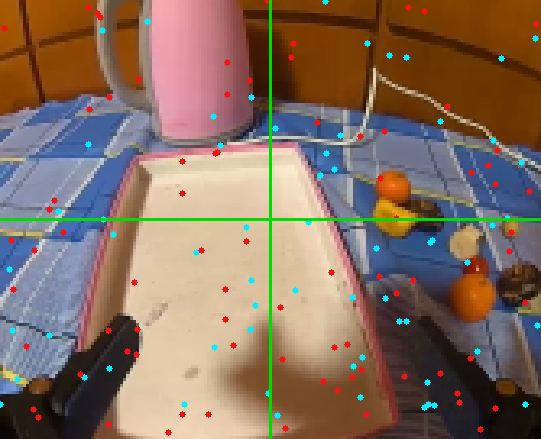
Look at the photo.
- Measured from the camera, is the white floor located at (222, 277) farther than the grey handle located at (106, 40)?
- no
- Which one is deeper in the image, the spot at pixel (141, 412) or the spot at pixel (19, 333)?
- The spot at pixel (19, 333) is more distant.
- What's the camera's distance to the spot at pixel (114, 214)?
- The depth is 261 mm.
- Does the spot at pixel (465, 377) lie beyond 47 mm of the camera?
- yes
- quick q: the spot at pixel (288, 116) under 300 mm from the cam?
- no
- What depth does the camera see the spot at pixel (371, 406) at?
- Somewhere near 167 mm.
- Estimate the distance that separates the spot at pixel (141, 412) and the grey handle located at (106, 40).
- Looks like 364 mm.
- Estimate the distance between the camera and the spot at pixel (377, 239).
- Looks like 272 mm.
